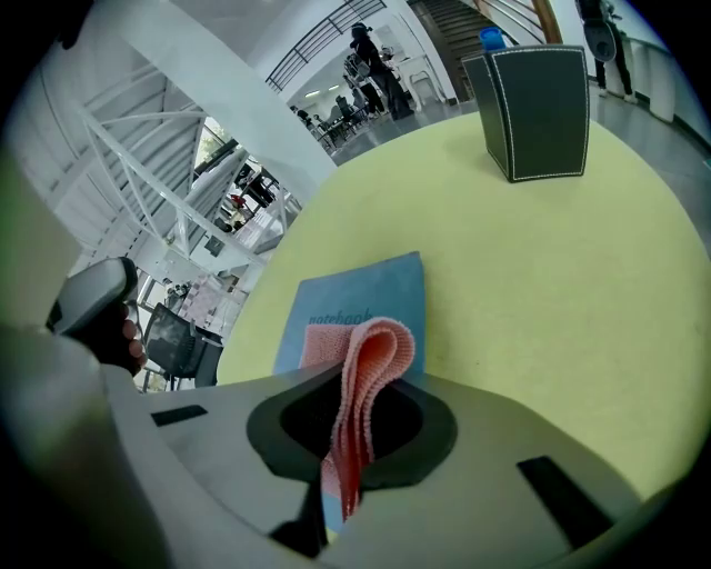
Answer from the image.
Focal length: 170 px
For this image, determine the depth of the spot at pixel (480, 221). In mm, please. Just the number.
=> 119
For this image, determine the depth of the spot at pixel (377, 328). In mm, please. Just the number.
=> 86
For this image, determine the depth of the spot at pixel (360, 362). In mm, please. Just the number.
=> 86
For this image, determine the depth of the spot at pixel (428, 332). In mm, please. Just the number.
=> 104
For this image, determine the depth of the spot at pixel (503, 371). In mm, please. Just the number.
=> 67
